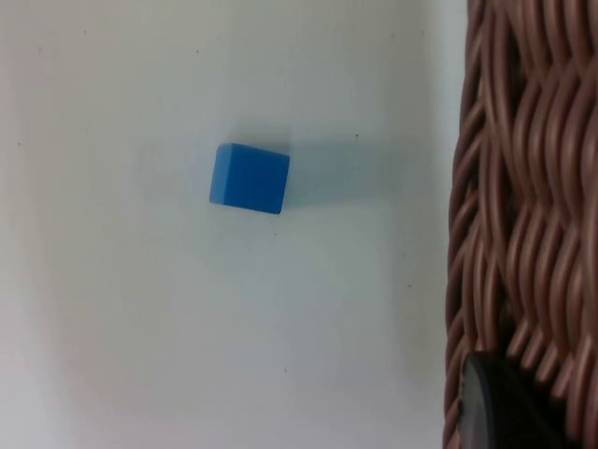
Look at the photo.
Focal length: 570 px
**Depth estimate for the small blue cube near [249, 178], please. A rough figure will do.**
~27 centimetres

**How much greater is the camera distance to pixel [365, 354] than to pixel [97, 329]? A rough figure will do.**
~5 centimetres

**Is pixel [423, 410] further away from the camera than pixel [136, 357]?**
Yes

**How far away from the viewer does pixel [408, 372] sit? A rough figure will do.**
~34 centimetres

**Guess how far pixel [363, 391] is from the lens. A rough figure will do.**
~33 centimetres

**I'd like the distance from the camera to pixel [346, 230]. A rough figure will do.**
~32 centimetres

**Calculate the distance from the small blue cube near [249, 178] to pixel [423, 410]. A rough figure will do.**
~18 centimetres

